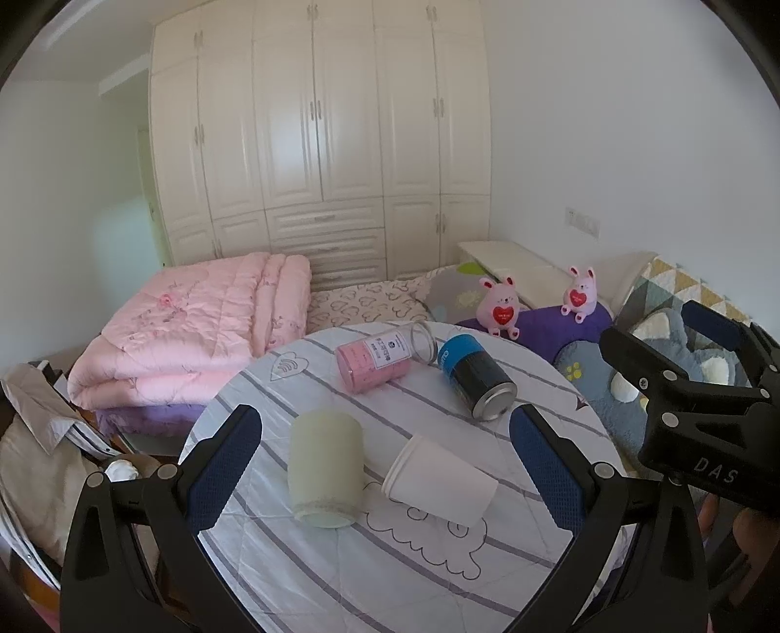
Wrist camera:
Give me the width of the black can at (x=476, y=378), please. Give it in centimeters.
6.2 centimeters.
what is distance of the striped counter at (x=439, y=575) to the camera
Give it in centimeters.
18.8 centimeters.
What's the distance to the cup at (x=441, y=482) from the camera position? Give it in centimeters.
22.6 centimeters.
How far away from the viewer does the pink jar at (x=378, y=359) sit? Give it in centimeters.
38.2 centimeters.
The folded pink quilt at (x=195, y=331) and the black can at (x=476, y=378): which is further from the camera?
The folded pink quilt.
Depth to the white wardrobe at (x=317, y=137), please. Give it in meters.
1.595 meters.
